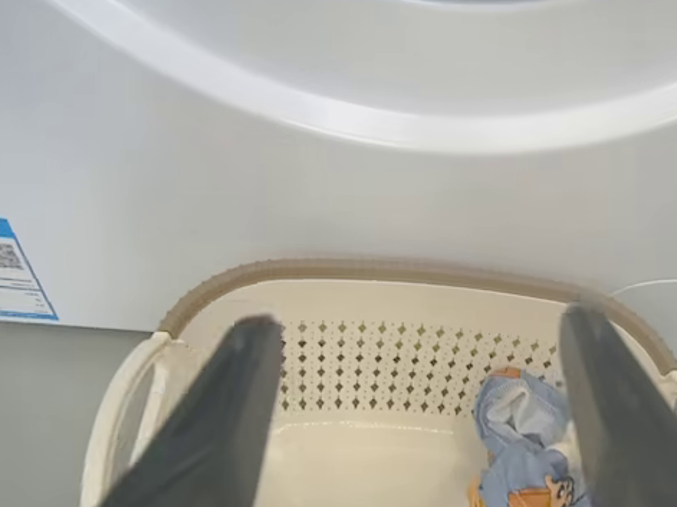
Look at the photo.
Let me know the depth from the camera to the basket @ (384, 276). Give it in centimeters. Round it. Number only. 41
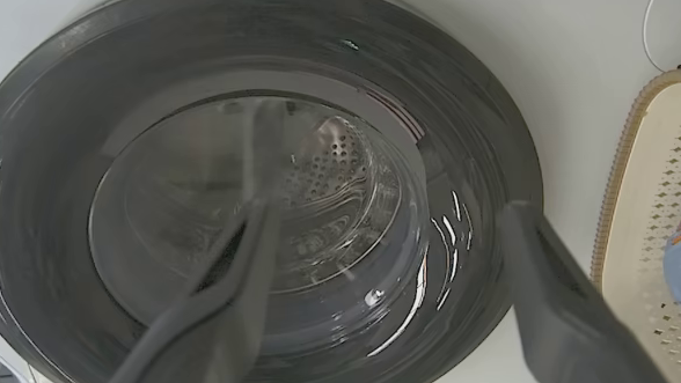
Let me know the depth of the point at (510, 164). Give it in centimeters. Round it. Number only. 45
